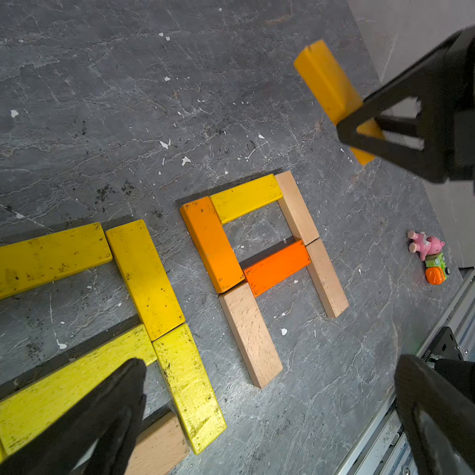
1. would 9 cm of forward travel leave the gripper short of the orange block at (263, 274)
yes
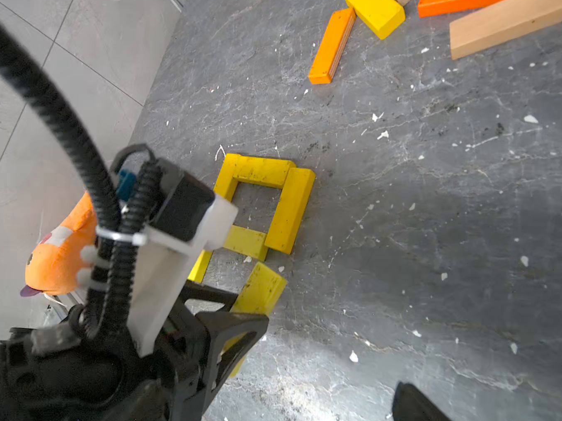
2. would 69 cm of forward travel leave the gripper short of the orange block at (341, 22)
no
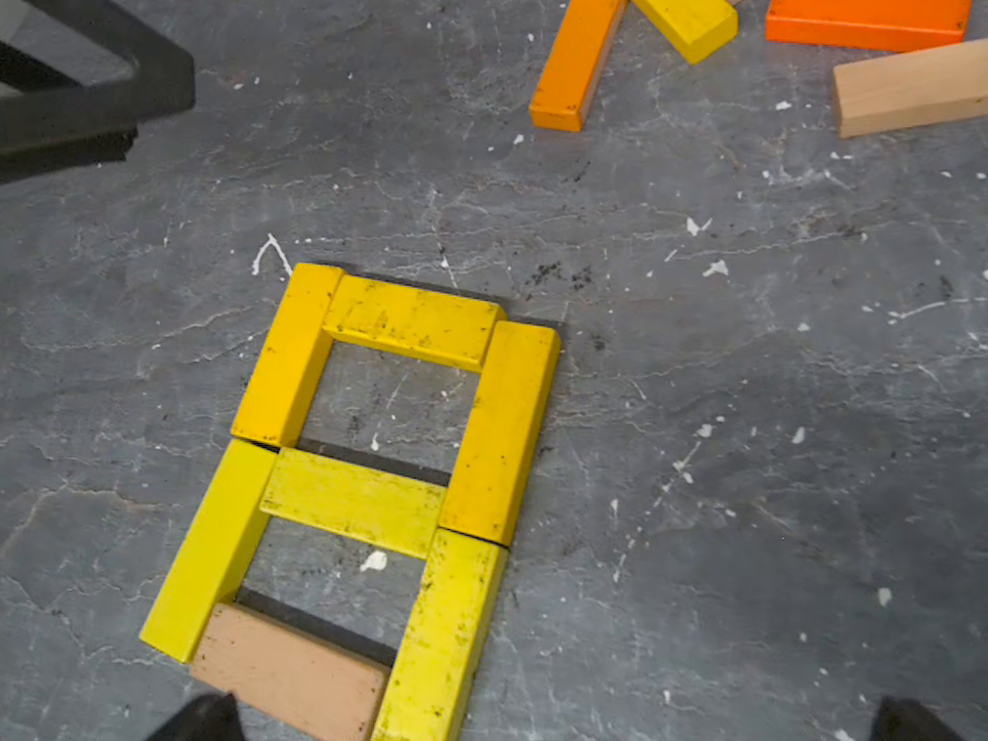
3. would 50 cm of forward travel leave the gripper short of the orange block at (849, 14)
no
